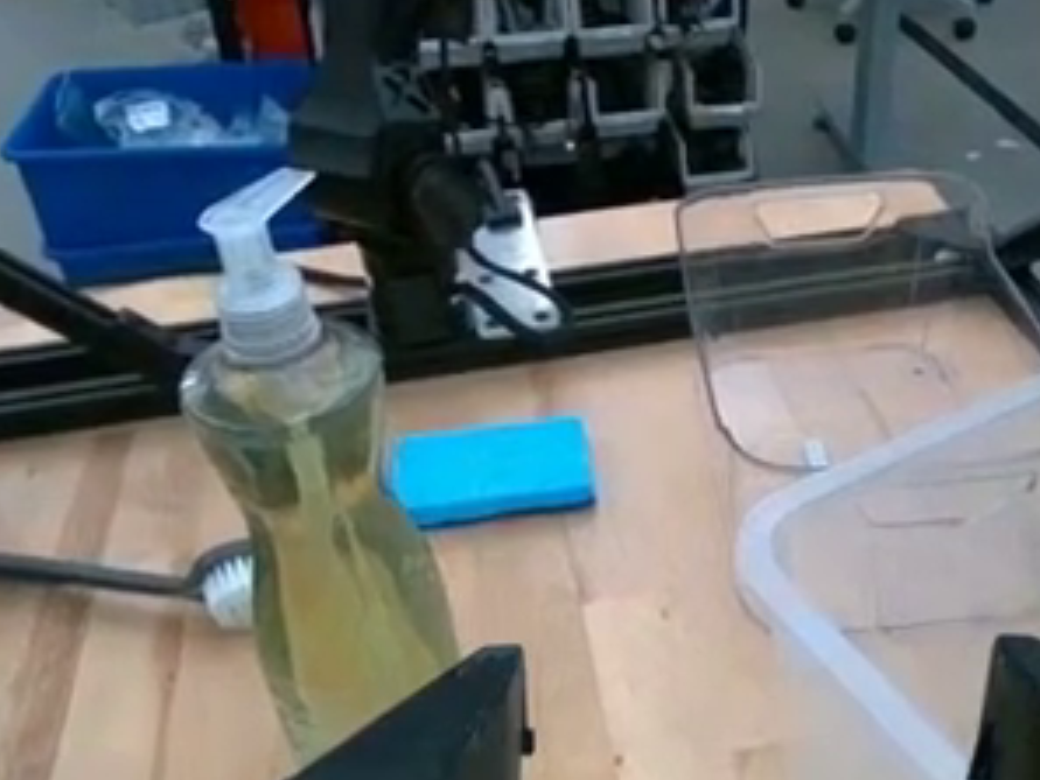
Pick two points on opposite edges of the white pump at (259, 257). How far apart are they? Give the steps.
Actual size: about 5.2 cm
Edge pixels: (256, 184), (264, 363)
Size in pixels = sqrt((264 - 256)^2 + (363 - 184)^2) = 179 px
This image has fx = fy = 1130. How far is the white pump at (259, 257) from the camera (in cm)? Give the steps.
Depth = focal length * actual size / size in pixels = 1130 * 5.2 / 179 = 32.8 cm
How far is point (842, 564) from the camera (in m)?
0.40
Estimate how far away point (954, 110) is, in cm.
305.3
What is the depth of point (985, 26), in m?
3.52
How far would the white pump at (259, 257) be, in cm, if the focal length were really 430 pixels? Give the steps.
Depth = focal length * actual size / size in pixels = 430 * 5.2 / 179 = 12.5 cm
